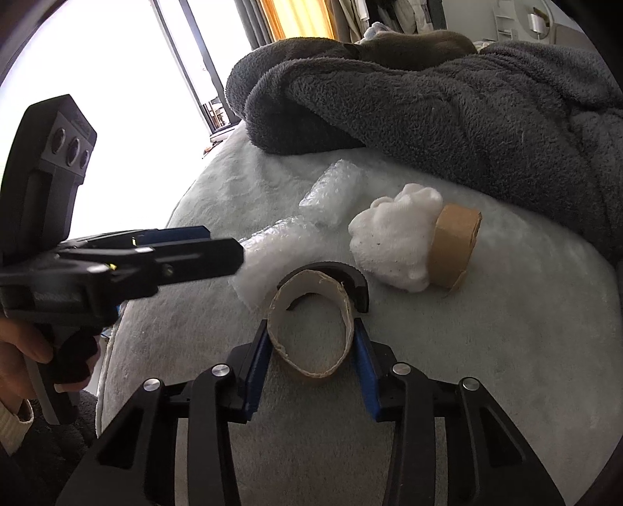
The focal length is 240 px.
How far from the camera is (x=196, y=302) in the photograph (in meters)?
0.16

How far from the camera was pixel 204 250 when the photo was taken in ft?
0.32

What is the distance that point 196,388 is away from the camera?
0.210 feet

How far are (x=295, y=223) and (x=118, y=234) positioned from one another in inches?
5.14

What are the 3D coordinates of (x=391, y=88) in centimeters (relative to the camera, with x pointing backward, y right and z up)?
(-18.0, 8.0, 17.1)

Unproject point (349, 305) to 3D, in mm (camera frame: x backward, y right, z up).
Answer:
(-113, 18, -20)

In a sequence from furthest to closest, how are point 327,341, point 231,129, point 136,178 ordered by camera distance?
point 231,129 → point 136,178 → point 327,341

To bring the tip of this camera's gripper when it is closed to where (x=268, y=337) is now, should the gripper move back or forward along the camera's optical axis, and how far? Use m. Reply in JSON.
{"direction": "back", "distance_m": 0.022}

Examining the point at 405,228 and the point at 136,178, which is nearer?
the point at 405,228

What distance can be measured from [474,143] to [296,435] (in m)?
0.25

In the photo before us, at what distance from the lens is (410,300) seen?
0.13 m

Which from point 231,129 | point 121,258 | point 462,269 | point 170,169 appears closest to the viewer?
point 121,258

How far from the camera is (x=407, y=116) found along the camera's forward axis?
17.9 cm

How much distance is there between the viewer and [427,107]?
168 millimetres

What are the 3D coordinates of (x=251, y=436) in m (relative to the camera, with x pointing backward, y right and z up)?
(-0.093, -0.030, -0.086)

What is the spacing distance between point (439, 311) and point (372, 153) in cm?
22.1

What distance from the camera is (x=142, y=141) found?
110.9 cm

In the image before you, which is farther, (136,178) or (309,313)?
(136,178)

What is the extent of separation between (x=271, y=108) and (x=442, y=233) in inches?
10.05

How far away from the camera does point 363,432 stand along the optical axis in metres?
0.09

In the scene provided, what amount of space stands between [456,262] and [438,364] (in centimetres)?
5.1

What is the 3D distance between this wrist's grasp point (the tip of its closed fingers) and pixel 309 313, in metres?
0.01

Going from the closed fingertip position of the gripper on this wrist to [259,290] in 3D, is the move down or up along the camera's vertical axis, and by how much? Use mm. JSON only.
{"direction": "up", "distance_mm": 20}

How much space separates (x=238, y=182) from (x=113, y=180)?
1.22 m

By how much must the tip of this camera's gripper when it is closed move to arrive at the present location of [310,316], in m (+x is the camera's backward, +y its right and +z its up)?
(-0.005, -0.002, 0.006)

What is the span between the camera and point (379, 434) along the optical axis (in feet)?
0.28

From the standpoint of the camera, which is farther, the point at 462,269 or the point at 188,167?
the point at 188,167
